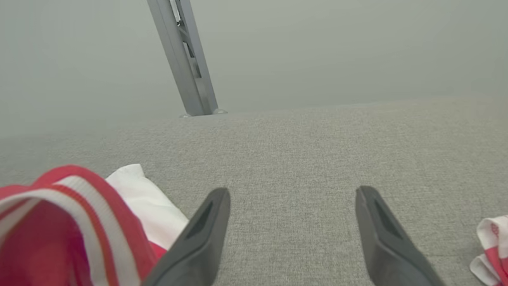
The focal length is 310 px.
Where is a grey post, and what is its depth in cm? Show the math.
Position in the image: (168, 11)
Opposite edges: (153, 18), (191, 8)
Size in the image = sqrt((191 - 153)^2 + (18 - 8)^2) = 39 px
True size: about 7.5 cm
Depth = focal length * true size / size in the image = 310 * 7.5 / 39 = 59.6 cm
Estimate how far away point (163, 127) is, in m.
0.375
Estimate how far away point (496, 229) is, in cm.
16.1
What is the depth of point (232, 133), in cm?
33.5
